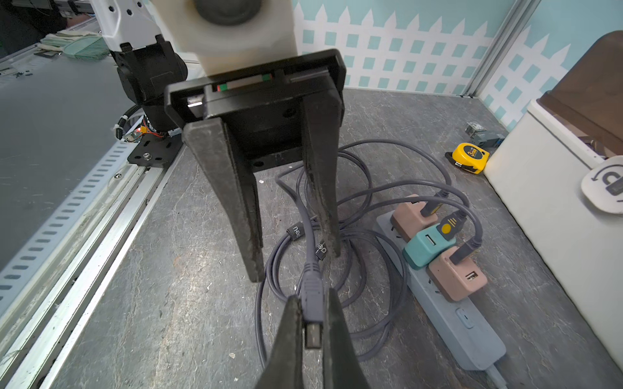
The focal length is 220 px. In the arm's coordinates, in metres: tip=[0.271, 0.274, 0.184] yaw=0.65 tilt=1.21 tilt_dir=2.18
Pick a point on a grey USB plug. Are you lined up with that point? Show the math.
Grey USB plug: pixel (311, 320)
Spot straight below the gripper: (308, 312)
Offset right in the picture: about 0.001 m
Offset up in the picture: about -0.004 m
Picture right, in the arm's axes = (cos(yaw), sin(yaw)) = (cos(0.65), sin(0.65)) = (0.796, 0.605)
Picture up, in the arm's axes = (-sin(yaw), cos(yaw)) = (-0.605, 0.796)
Move = offset right * picture right + offset up * picture up = 0.001 * (0.796, 0.605) + (-0.004) * (-0.605, 0.796) = (0.003, -0.003) m
New position = tip + move = (0.271, 0.274) + (0.003, -0.003) = (0.274, 0.271) m
Distance to move = sqrt(0.003^2 + (-0.003)^2) = 0.004 m
Lined up (within 0.02 m)? 0.004 < 0.02, so yes
